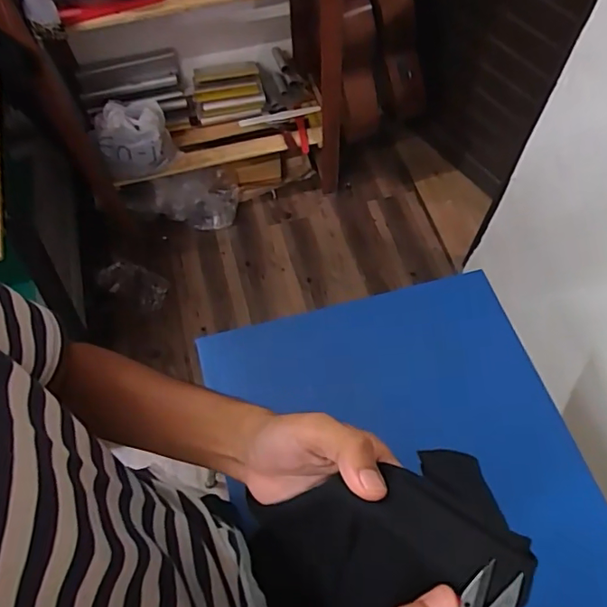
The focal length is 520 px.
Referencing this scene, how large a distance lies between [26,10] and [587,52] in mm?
1183

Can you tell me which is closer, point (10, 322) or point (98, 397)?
point (10, 322)

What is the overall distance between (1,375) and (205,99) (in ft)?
5.400

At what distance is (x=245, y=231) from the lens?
1.903 m

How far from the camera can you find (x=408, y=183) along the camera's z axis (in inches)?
78.30

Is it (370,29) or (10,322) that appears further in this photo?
(370,29)

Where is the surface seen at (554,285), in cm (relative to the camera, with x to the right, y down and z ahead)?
(60.4, -4.2, 124.9)

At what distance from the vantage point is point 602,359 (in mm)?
1129

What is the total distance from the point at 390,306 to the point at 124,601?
0.599 metres

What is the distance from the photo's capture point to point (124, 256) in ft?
5.898

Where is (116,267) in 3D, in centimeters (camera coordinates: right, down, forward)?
(-64.8, -12.3, 179.4)

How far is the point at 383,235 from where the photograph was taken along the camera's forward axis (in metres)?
1.955

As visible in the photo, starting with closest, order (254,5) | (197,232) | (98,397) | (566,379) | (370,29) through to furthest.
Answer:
(98,397) < (566,379) < (370,29) < (254,5) < (197,232)

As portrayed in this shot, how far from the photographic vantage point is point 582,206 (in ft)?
3.792

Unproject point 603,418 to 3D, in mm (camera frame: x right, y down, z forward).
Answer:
(657, 252, 1134)

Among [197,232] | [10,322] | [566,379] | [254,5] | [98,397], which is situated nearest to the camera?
[10,322]

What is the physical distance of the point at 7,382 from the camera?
0.301 meters

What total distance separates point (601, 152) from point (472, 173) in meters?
1.034

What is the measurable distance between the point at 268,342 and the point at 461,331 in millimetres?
311

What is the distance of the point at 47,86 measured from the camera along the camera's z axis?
1.340 meters

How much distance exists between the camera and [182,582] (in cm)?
41.4

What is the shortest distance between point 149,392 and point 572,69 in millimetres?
1073

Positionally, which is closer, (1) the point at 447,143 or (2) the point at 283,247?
(2) the point at 283,247
